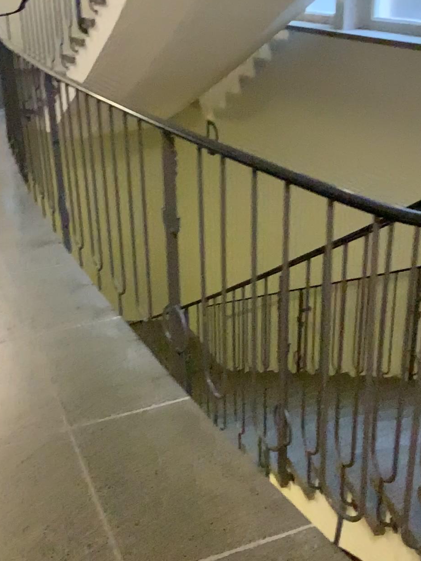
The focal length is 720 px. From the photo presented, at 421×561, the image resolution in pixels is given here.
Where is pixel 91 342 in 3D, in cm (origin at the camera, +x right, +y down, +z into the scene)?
(-46, 24, 283)

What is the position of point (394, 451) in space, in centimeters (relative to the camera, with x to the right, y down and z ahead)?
(47, 44, 188)

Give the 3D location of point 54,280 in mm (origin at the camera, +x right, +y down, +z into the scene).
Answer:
(-735, 1, 3385)

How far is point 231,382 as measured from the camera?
3614mm

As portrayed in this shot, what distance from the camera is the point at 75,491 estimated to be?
2.06 m

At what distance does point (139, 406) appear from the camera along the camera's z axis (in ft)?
7.97

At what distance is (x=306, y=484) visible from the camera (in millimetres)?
2842

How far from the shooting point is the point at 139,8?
15.1 ft

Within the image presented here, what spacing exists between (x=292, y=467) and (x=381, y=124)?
2.80m

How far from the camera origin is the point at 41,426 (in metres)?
2.34

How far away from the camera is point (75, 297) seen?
10.5 feet

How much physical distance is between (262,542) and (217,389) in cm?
182

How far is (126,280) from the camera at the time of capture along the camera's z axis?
9.24ft

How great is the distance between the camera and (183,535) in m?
1.89
